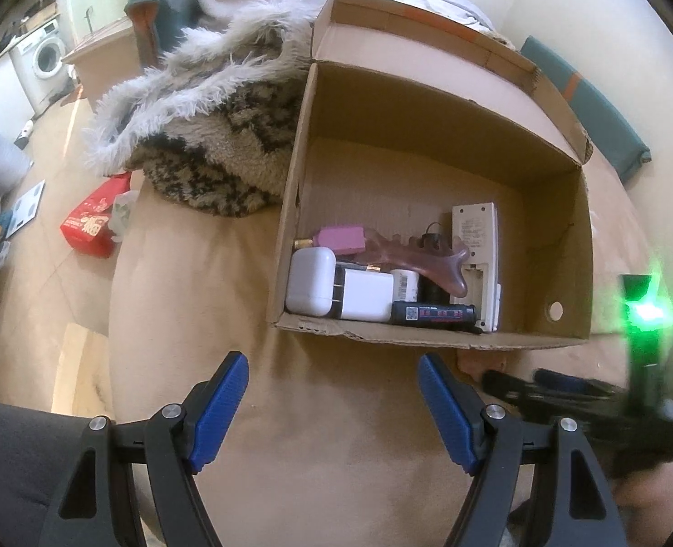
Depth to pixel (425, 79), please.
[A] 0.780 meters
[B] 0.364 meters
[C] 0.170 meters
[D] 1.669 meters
C

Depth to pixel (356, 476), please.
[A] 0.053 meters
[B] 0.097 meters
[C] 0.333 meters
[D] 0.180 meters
D

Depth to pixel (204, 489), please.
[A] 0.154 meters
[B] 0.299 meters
A

